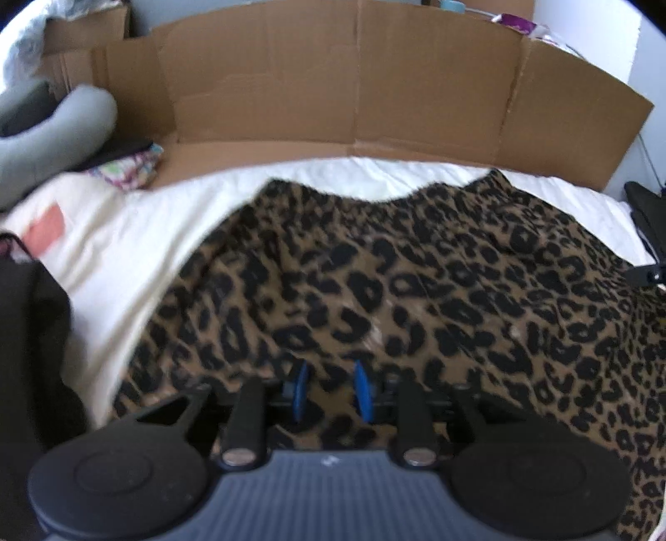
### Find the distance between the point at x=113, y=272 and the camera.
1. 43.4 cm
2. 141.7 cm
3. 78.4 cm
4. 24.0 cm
4. 24.0 cm

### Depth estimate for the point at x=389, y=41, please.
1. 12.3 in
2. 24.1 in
1. 12.3 in

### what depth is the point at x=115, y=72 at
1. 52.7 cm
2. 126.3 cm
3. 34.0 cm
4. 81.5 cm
3. 34.0 cm

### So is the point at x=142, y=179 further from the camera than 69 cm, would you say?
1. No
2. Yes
1. No

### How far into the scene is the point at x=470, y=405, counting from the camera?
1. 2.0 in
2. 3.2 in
2. 3.2 in

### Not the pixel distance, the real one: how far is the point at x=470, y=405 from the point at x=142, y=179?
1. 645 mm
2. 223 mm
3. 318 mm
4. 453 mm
4. 453 mm

